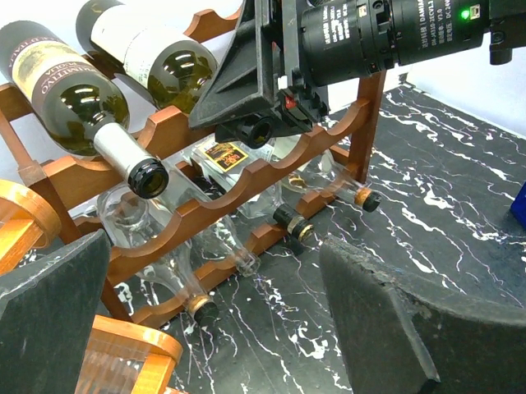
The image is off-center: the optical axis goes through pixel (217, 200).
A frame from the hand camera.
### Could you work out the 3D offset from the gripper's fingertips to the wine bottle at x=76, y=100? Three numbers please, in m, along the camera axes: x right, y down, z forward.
(-0.112, -0.100, 0.140)

